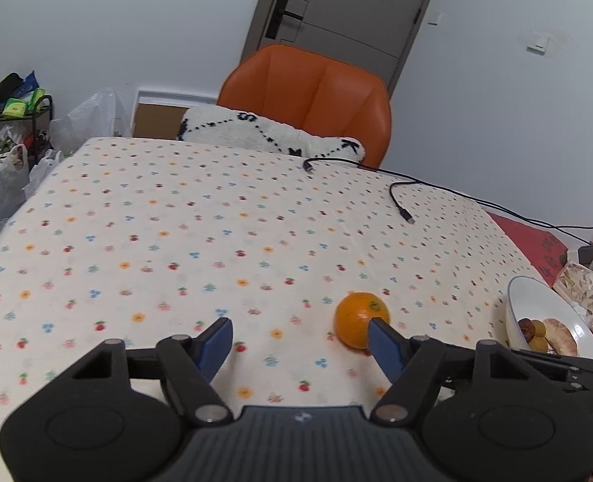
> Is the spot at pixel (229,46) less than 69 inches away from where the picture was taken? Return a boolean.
true
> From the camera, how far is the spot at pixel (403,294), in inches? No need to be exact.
about 10 inches
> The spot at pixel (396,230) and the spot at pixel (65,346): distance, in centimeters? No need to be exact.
about 35 centimeters
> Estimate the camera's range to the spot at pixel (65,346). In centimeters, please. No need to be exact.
about 13 centimeters
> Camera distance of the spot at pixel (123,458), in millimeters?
about 40 millimeters
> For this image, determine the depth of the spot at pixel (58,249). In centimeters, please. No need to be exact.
about 18 centimeters
